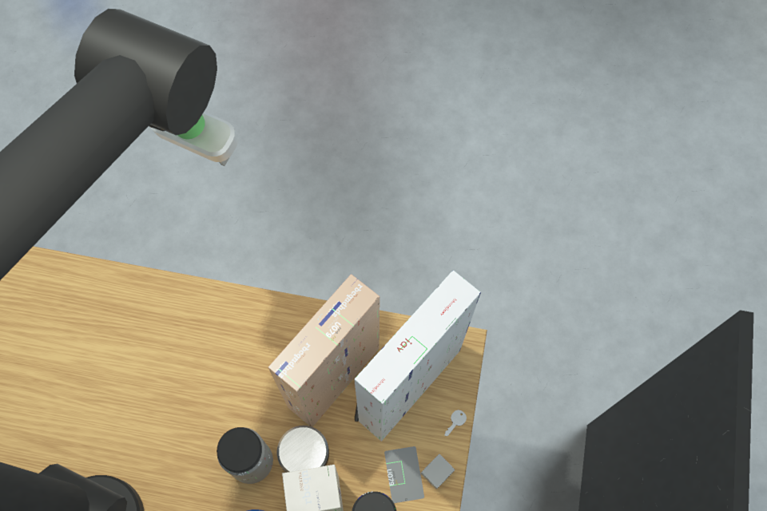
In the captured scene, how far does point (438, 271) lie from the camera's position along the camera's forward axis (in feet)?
7.279

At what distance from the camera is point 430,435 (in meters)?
1.407

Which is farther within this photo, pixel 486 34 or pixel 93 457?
pixel 486 34

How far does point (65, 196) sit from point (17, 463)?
777mm

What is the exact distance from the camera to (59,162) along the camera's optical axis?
789 millimetres

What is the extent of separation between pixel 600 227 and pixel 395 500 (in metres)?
1.172

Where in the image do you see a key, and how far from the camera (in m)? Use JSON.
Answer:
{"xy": [456, 421], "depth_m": 1.413}

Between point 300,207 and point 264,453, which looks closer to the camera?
point 264,453

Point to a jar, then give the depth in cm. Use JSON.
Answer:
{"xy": [244, 455], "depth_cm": 125.6}

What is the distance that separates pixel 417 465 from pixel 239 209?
1.110 meters

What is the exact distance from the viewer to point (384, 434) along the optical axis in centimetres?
137.4

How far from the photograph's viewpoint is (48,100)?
7.886ft

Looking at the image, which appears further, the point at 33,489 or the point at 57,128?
the point at 33,489

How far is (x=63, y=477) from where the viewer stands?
1.206m

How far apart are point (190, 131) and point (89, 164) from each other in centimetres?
24.7

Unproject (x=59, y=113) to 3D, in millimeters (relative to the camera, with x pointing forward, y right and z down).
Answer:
(819, -320, -140)

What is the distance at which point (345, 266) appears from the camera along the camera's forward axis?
2.221m

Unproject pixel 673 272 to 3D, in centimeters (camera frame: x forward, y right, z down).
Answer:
(222.2, 77.9, 4.6)

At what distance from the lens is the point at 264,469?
1.319 metres
